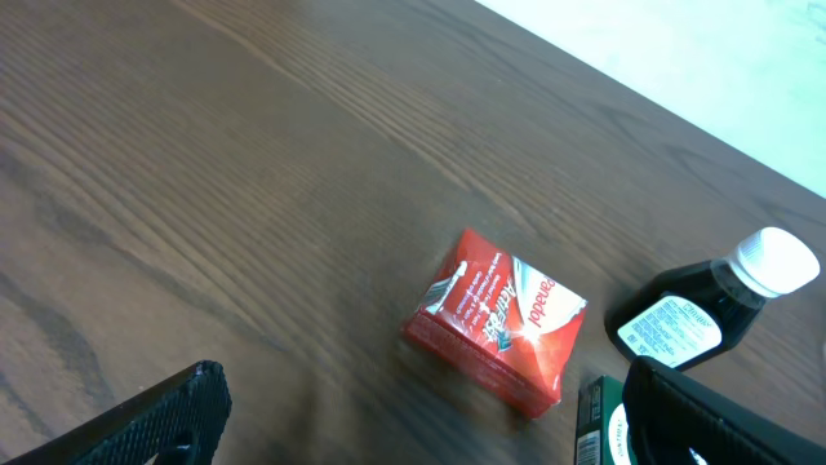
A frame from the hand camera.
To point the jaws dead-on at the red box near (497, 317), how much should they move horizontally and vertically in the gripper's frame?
The alignment correction needed for the red box near (497, 317) in the gripper frame is 1.7 in right and 2.5 in down.

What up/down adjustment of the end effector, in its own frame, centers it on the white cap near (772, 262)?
For the arm to point straight at the white cap near (772, 262), its up/down shift in the end effector's frame is 1.0 in down.

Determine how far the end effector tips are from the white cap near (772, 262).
The fingertips are 7.8 in from the white cap near (772, 262).

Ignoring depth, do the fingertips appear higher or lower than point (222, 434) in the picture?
The fingertips are higher in the picture.

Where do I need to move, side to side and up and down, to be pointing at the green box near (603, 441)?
It needs 3.7 in right and 4.3 in down.

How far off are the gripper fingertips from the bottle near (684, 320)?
Estimated at 8.0 in.

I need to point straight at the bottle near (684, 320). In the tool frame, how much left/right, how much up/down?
The in-plane displacement from the gripper axis to the bottle near (684, 320) amounts to 5.9 in right and 2.9 in down.

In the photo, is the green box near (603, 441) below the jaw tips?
Yes.

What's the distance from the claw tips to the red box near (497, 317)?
The red box near (497, 317) is 5.2 in away.

